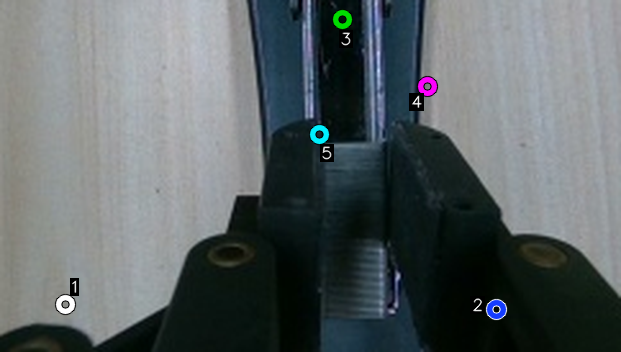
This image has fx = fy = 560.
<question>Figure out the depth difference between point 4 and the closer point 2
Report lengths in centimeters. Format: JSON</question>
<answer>{"value_cm": 8.5}</answer>
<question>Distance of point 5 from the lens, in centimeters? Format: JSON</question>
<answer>{"value_cm": 10.2}</answer>
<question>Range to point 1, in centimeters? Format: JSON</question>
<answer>{"value_cm": 16.1}</answer>
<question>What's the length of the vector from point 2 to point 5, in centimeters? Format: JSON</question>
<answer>{"value_cm": 4.4}</answer>
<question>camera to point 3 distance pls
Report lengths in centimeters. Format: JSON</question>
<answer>{"value_cm": 11.8}</answer>
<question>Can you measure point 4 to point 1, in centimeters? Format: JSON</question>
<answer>{"value_cm": 12.0}</answer>
